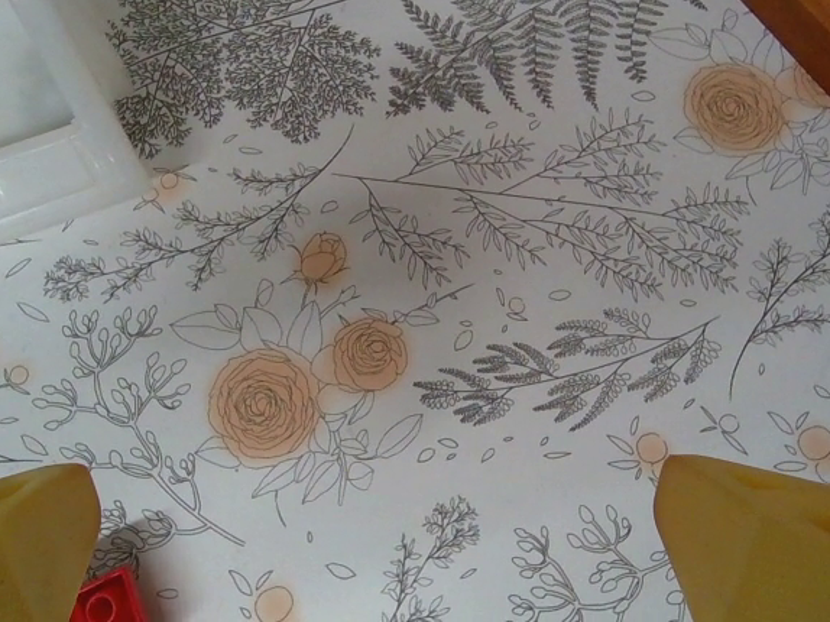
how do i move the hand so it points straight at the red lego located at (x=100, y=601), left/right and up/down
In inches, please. left: 3.2 inches, down: 3.5 inches
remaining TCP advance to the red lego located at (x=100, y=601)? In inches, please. ~1.6 inches
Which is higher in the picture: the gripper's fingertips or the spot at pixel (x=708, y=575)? the gripper's fingertips
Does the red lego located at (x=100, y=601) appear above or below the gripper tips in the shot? below
